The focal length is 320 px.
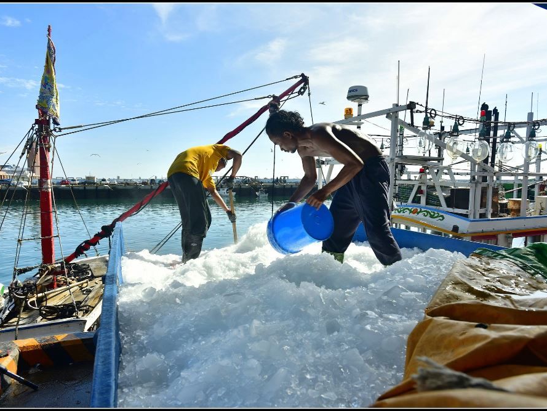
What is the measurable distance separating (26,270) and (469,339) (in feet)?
21.5

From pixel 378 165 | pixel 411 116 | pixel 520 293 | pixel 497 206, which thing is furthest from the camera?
pixel 497 206

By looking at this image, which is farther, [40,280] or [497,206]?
[497,206]

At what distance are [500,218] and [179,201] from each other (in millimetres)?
7574

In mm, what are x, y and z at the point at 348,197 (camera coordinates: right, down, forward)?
(751, -81, 3176)

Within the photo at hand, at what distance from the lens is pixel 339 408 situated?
115 cm

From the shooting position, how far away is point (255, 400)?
1.25 meters

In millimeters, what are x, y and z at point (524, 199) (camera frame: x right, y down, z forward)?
(6653, -165, 8433)

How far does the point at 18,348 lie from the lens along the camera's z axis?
3208 mm

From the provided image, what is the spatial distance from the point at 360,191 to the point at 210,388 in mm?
2120

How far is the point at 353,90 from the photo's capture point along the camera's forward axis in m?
7.22

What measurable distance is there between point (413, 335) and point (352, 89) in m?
6.94

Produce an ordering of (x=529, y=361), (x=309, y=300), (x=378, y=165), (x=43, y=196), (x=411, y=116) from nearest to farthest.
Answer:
(x=529, y=361) → (x=309, y=300) → (x=378, y=165) → (x=43, y=196) → (x=411, y=116)

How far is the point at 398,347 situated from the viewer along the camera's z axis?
4.76 feet

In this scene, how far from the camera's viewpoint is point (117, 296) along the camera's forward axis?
228 centimetres

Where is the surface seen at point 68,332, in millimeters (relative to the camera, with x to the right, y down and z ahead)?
(-2563, 1585, 3966)

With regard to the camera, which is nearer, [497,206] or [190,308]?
[190,308]

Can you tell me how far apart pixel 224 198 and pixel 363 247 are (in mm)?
35144

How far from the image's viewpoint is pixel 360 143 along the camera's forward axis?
3.04 meters

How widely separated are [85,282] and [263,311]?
15.5 ft

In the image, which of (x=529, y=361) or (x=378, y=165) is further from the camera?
(x=378, y=165)

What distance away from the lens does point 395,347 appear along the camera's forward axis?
1457mm

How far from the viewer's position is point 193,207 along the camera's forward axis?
4032mm
